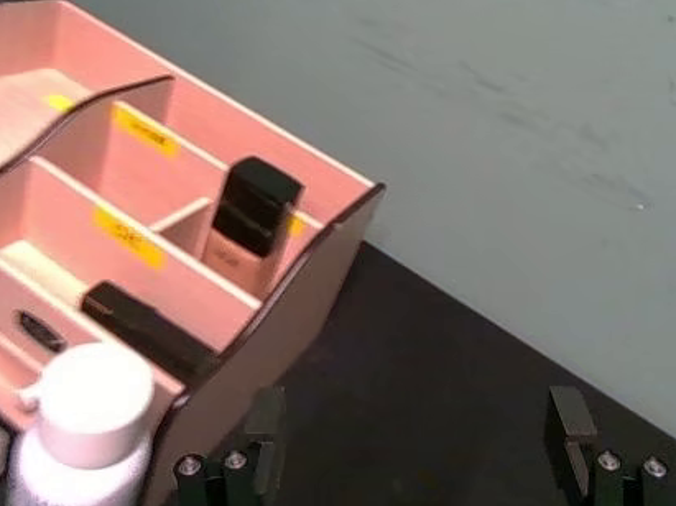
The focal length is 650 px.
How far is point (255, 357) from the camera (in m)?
0.347
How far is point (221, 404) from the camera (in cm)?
33.2
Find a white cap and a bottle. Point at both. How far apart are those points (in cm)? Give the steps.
White cap: pixel (92, 390), depth ~ 21.4 cm
Bottle: pixel (79, 464), depth ~ 21.5 cm
Difference in the image plane ~ 2.6 cm
Depth difference = 21.5 - 21.4 = 0.1 cm
Distance = sqrt(difference in the image plane**2 + depth difference**2) = sqrt(2.6**2 + 0.1**2) = 2.6 cm
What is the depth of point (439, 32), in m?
0.518
